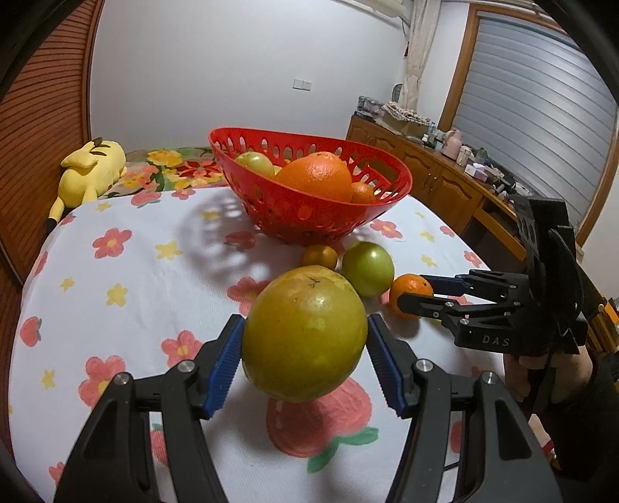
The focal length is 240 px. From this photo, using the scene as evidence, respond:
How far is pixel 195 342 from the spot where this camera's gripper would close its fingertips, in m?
0.096

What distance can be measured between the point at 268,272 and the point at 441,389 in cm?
19.5

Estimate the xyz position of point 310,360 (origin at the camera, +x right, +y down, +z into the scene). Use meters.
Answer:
(0.001, 0.042, 0.090)

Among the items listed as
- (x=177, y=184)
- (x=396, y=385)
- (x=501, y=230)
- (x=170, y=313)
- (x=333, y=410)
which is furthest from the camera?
(x=501, y=230)

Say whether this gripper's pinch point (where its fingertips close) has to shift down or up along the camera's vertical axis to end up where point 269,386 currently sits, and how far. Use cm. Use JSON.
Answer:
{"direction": "down", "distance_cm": 2.3}

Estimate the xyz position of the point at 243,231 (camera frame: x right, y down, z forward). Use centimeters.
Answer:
(-7.7, -3.0, 27.4)

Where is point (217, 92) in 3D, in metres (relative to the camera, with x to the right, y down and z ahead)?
(-0.739, -1.350, 1.501)

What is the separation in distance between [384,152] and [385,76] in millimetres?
2398

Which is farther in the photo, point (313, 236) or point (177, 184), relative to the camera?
point (177, 184)

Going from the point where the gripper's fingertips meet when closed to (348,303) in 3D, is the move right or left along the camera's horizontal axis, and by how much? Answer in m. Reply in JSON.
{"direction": "right", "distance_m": 0.019}

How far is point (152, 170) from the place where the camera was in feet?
2.895

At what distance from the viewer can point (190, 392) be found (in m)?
0.064

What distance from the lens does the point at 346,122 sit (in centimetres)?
213.3

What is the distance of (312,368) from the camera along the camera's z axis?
0.090 m

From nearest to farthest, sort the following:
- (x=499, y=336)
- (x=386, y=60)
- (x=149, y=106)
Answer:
(x=499, y=336)
(x=149, y=106)
(x=386, y=60)

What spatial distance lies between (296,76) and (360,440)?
2.284 m

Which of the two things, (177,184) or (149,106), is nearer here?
(177,184)

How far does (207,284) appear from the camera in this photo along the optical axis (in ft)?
0.673

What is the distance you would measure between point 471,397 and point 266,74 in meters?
2.208

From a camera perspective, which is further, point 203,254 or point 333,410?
point 203,254

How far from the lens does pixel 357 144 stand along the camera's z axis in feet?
1.128

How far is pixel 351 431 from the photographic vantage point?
134 mm

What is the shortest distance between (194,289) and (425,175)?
1682mm

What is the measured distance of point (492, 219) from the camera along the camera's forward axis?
1.058 metres

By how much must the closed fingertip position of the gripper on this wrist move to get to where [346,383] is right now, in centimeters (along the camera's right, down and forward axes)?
(3.0, 6.3, 3.4)

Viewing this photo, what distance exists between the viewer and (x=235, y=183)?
7.99 inches

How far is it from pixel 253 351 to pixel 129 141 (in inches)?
88.91
